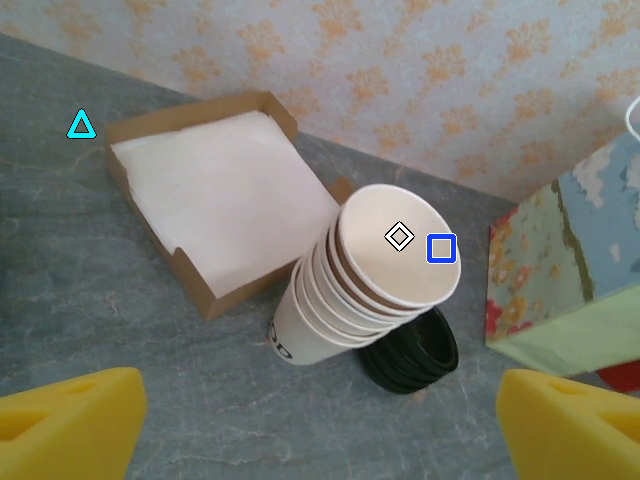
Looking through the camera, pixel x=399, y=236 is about 0.28 m away.
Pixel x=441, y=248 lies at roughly 0.28 m from the camera.
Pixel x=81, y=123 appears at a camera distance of 0.43 m.
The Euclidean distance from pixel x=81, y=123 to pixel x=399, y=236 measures 0.38 m.
